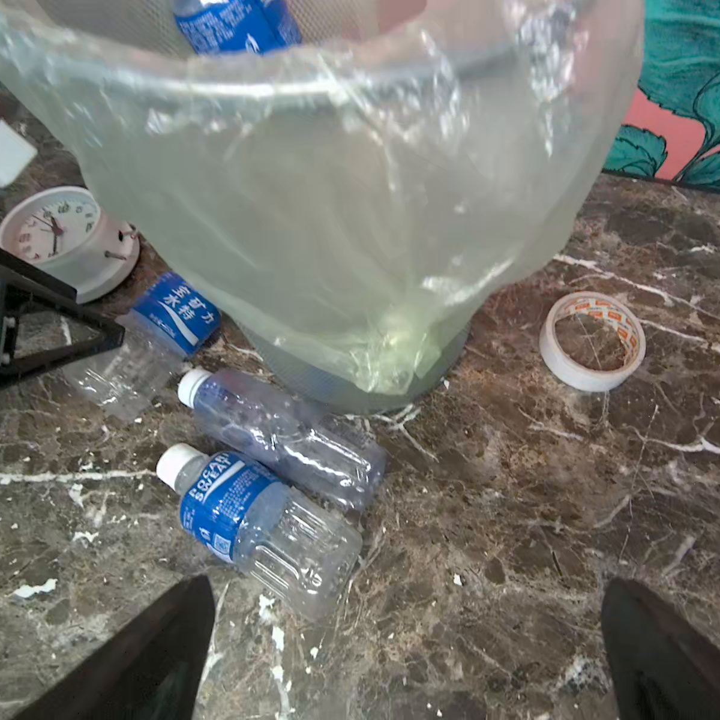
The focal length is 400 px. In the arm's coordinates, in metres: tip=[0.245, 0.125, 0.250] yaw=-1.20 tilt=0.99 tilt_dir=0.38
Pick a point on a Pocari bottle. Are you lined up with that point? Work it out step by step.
Pocari bottle: at (247, 516)
Where the gripper would land if lowered vertically: (408, 616)
Offset right in the picture: about -0.107 m
Offset up in the picture: about 0.056 m
Picture right, in the arm's axes = (cos(yaw), sin(yaw)) = (cos(-1.20), sin(-1.20)) = (0.362, -0.932)
Picture up, in the arm's axes = (-sin(yaw), cos(yaw)) = (0.932, 0.362)
Move = offset right * picture right + offset up * picture up = -0.107 * (0.362, -0.932) + 0.056 * (0.932, 0.362) = (0.013, 0.120) m
Goal = tip + move = (0.245, 0.125) + (0.013, 0.120) = (0.258, 0.245) m
Length of the move = sqrt(0.013^2 + 0.120^2) = 0.121 m
Lined up (within 0.02 m)? 0.121 >= 0.02, so no
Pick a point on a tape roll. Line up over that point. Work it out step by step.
Tape roll: at (599, 306)
Where the gripper would land if lowered vertically: (408, 616)
Offset right in the picture: about 0.196 m
Offset up in the picture: about 0.251 m
Picture right, in the arm's axes = (cos(yaw), sin(yaw)) = (cos(-1.20), sin(-1.20)) = (0.362, -0.932)
Picture up, in the arm's axes = (-sin(yaw), cos(yaw)) = (0.932, 0.362)
Move = offset right * picture right + offset up * picture up = 0.196 * (0.362, -0.932) + 0.251 * (0.932, 0.362) = (0.305, -0.092) m
Goal = tip + move = (0.245, 0.125) + (0.305, -0.092) = (0.550, 0.033) m
Length of the move = sqrt(0.305^2 + (-0.092)^2) = 0.319 m
Lined up before moving (within 0.02 m)? 0.319 >= 0.02, so no
